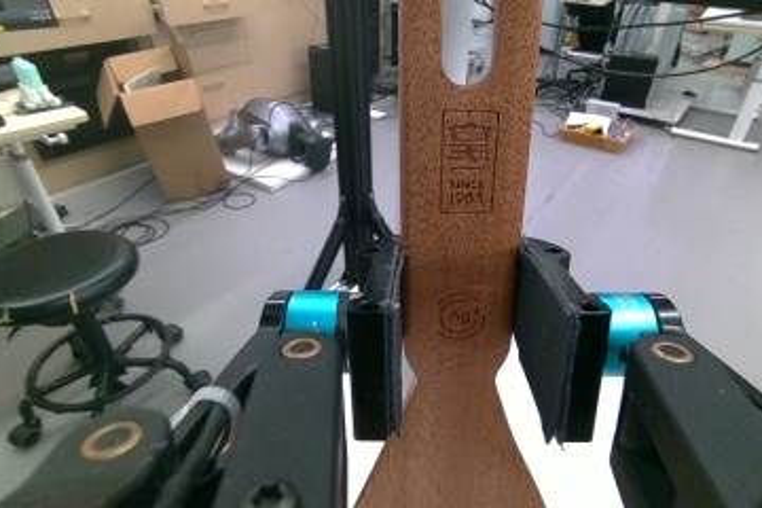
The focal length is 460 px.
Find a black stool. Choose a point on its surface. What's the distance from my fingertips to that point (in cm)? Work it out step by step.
Where the fingertips would meet: pixel (454, 284), depth ≈ 11.4 cm
Black stool: pixel (45, 282), depth ≈ 94.6 cm
Forward = object depth − fingertip depth = 94.6 − 11.4 = 83.2 cm
Right of the fingertips ≈ -77.7 cm
Down from the fingertips ≈ 5.2 cm
Total distance = √(forward² + right² + down²) = √(83.2² + (-77.7)² + 5.2²) = 114.0 cm
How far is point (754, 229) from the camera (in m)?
2.025
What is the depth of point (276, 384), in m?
0.061
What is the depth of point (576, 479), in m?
0.430
